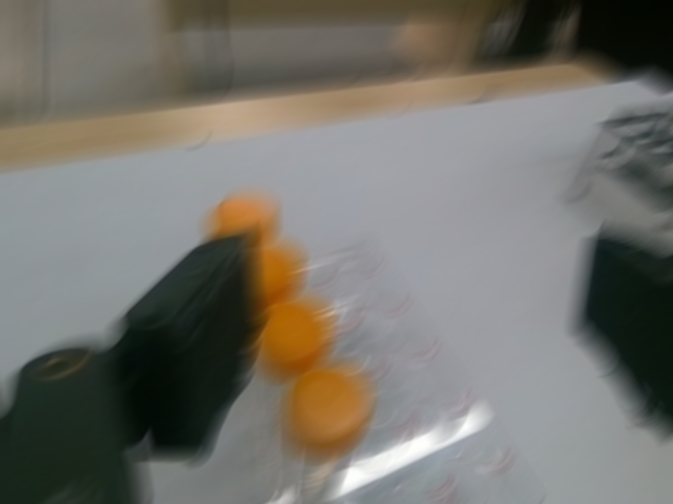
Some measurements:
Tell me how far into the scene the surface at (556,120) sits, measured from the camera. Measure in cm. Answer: 47.8 centimeters
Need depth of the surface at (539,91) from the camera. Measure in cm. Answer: 57.3 centimeters
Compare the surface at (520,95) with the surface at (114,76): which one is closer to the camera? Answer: the surface at (520,95)
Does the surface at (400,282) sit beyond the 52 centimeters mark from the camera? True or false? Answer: false
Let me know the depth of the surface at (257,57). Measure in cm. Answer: 207.2 centimeters
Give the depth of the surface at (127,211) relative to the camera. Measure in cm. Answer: 32.7 centimeters
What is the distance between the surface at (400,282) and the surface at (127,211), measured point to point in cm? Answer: 19.5 centimeters
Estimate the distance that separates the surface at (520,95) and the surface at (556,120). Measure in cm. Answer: 5.8 centimeters
